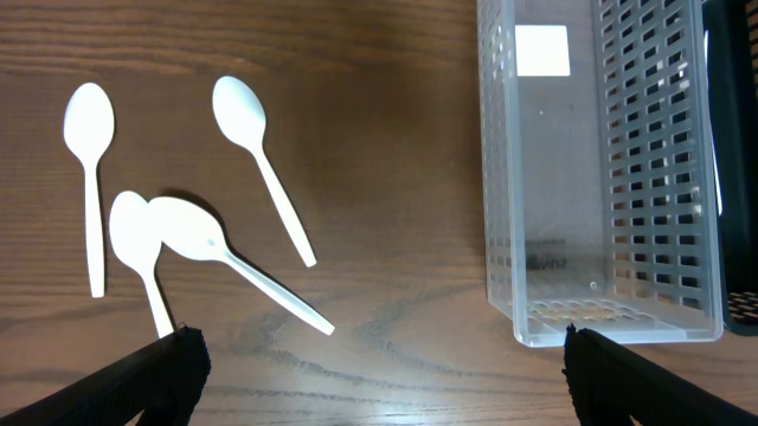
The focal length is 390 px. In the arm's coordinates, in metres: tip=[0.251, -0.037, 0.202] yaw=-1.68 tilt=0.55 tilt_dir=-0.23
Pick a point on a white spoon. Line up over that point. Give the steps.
White spoon: at (187, 226)
Where the gripper would land: (359, 279)
Offset right in the picture ≈ -0.134 m
Offset up in the picture ≈ 0.039 m
Picture right, in the arm's axes = (cos(yaw), sin(yaw)) = (cos(-1.68), sin(-1.68)) = (-0.109, -0.994)
Picture up, in the arm's axes = (-sin(yaw), cos(yaw)) = (0.994, -0.109)
Move = offset right * picture right + offset up * picture up = -0.134 * (-0.109, -0.994) + 0.039 * (0.994, -0.109) = (0.053, 0.129) m
New position = tip + move = (0.251, -0.037) + (0.053, 0.129) = (0.304, 0.092) m
Length of the move = sqrt(0.053^2 + 0.129^2) = 0.139 m
Lined up before moving (within 0.02 m)? 0.139 >= 0.02, so no
